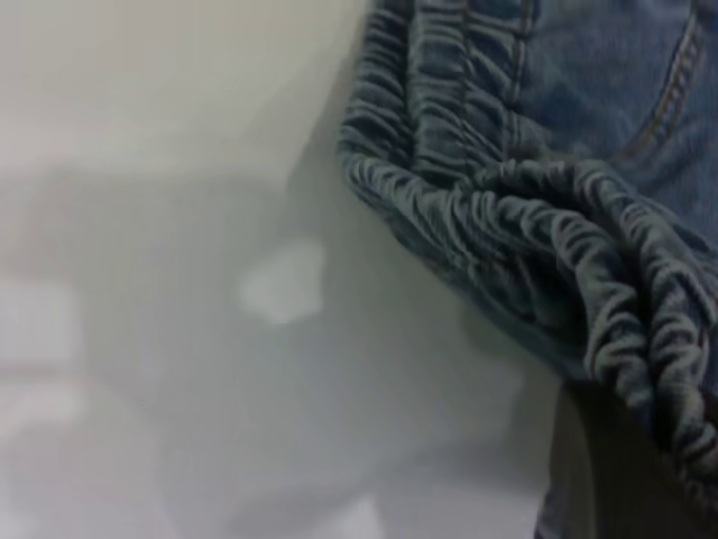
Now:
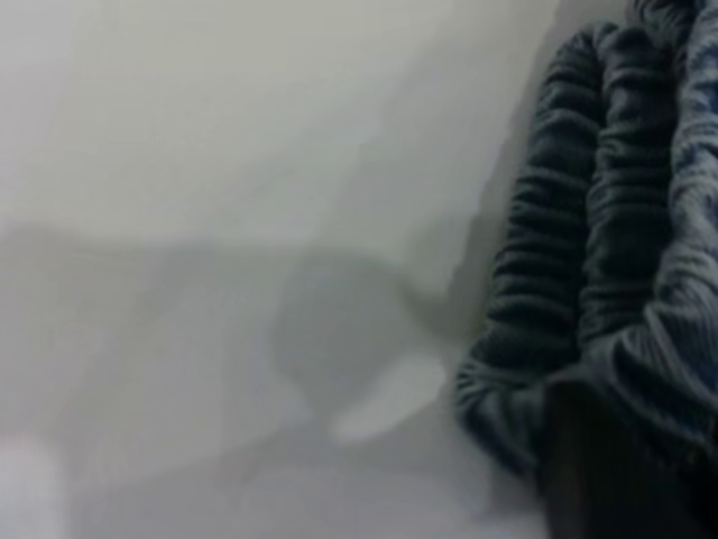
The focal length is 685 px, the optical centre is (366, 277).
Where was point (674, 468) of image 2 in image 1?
on the gripper
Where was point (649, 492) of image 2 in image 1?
on the gripper
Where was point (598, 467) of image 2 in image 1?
on the gripper
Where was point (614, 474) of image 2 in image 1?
on the gripper
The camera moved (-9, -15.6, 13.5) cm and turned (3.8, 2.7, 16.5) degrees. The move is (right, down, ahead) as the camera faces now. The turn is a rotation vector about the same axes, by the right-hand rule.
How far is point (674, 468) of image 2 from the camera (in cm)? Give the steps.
In image 1: it moves with the camera, so can't triangulate
Depth ≈ 10.6 cm
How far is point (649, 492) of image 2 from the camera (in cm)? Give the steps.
In image 1: it moves with the camera, so can't triangulate
Depth ≈ 9.2 cm
